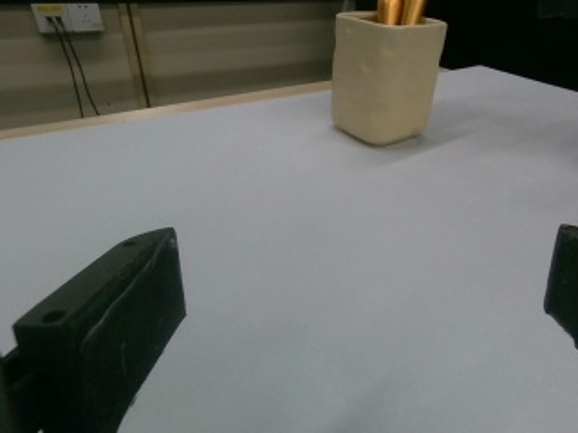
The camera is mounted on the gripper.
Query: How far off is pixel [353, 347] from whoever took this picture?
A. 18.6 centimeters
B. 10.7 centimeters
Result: A
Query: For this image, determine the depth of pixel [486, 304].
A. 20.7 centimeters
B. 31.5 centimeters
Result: A
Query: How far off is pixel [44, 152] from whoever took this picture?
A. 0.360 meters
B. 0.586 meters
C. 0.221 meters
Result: A
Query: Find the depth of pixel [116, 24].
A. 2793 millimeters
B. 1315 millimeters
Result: B
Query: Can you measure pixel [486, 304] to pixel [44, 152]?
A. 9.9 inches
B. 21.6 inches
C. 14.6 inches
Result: C
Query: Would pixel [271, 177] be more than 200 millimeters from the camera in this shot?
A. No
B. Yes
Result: B
